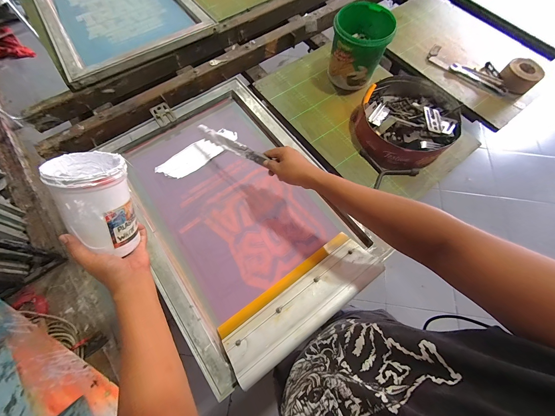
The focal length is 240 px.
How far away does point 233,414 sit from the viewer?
117.8 cm

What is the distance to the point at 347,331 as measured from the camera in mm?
355

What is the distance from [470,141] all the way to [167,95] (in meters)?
0.928

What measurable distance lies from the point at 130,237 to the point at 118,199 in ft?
0.231

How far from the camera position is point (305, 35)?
2.814 feet

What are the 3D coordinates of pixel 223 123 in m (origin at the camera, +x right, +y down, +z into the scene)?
(-0.159, -0.248, 0.695)

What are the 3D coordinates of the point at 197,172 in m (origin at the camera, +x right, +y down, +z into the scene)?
(-0.219, -0.096, 0.646)

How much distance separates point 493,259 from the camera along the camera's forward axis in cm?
28.4

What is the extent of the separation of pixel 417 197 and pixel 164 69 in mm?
875

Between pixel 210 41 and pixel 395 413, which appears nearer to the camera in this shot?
pixel 395 413

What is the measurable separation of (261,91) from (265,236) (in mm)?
485

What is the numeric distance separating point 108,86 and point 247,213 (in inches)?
23.68

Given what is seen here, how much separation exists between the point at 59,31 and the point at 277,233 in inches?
38.43

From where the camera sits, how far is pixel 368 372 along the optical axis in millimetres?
289

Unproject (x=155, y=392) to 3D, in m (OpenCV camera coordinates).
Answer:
(-0.154, 0.235, 0.301)

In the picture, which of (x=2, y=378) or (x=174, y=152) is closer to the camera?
(x=174, y=152)

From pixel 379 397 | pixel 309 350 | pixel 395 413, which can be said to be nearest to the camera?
pixel 395 413

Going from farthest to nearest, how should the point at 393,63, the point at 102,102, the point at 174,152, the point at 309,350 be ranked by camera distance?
1. the point at 393,63
2. the point at 102,102
3. the point at 174,152
4. the point at 309,350

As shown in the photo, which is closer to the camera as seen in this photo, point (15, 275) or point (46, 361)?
point (46, 361)

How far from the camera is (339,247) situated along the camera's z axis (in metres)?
0.543

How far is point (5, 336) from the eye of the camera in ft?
2.699

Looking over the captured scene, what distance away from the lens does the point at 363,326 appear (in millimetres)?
340

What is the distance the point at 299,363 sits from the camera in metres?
0.395
